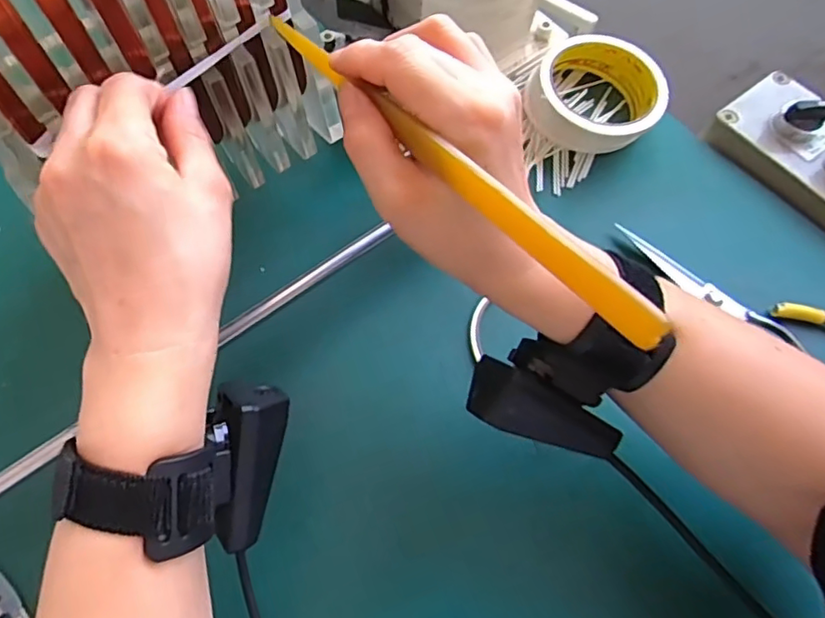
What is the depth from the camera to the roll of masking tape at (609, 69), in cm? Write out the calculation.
Opposite edges: (523, 95), (669, 95)
Actual size across the view: about 10.9 cm
Apparent size = 669 - 523 = 146 px
Focal length: about 580 px
Depth = focal length * actual size / apparent size = 580 * 10.9 / 146 = 43.3 cm
